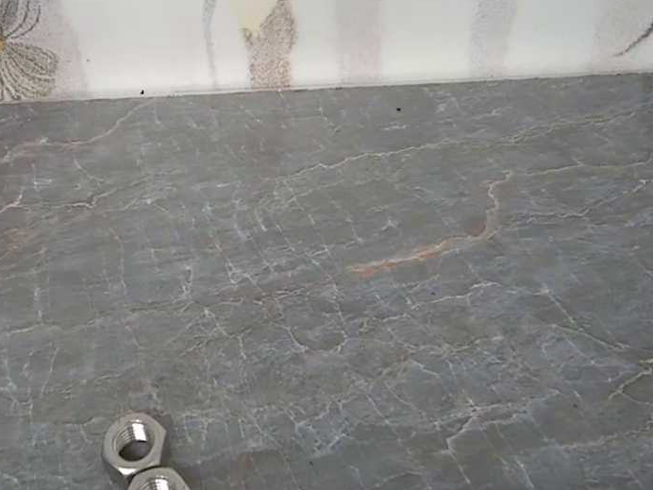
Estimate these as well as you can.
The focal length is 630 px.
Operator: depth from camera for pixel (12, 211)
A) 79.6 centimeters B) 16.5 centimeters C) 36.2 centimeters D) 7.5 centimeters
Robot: C
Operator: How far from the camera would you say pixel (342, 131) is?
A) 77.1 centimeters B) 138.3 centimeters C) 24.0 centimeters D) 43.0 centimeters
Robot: D
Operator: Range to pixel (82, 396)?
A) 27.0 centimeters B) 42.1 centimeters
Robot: A
